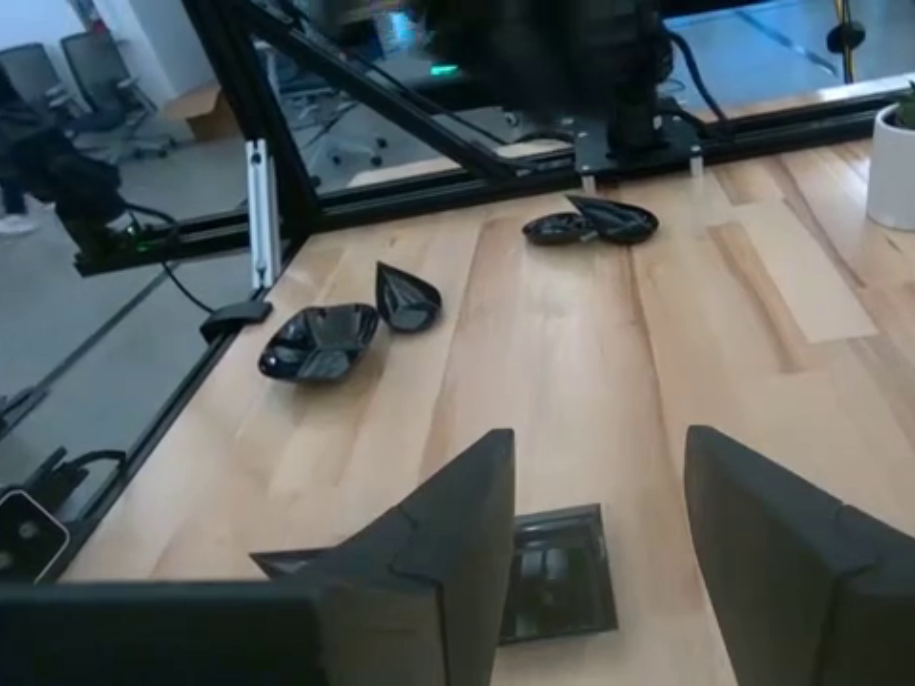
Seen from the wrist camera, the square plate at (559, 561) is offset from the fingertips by 6 millimetres left.
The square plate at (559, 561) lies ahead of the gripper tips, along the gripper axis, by 130 millimetres.
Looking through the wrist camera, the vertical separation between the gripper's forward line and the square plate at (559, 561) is 131 millimetres down.
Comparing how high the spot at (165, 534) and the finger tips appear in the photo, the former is lower.
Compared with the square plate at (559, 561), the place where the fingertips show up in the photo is higher.
